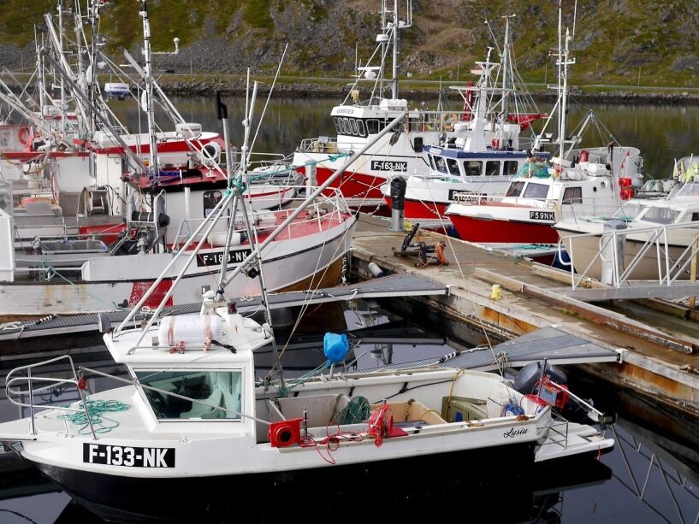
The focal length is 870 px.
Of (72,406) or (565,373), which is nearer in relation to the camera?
(72,406)

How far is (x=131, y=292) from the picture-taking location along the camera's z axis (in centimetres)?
1873

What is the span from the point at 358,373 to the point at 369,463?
2299 mm

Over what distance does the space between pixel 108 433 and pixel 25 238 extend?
442 inches

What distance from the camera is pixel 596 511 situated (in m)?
12.0

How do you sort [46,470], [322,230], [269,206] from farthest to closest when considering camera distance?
[269,206], [322,230], [46,470]

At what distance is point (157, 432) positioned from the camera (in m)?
11.0

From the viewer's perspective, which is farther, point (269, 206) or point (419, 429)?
point (269, 206)

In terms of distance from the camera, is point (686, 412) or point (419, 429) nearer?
point (419, 429)

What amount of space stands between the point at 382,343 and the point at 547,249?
25.8ft

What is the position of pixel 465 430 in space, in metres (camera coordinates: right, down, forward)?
(1.54, 2.24, 11.49)

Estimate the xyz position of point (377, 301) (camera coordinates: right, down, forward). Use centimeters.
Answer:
(73, 101, 2224)

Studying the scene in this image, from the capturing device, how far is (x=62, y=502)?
12128mm

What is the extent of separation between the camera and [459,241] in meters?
24.9

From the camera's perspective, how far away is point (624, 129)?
6986 cm

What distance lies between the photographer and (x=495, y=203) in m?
26.4

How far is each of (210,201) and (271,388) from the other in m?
8.73

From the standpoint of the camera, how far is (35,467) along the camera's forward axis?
11.8 meters

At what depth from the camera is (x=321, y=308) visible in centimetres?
2075

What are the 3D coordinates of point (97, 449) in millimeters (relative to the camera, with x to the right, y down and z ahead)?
(-3136, 2337, 10862)

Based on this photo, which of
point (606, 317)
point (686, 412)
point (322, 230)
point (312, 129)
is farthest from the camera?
point (312, 129)

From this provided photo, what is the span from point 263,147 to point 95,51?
106ft

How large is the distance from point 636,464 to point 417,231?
12.9 meters
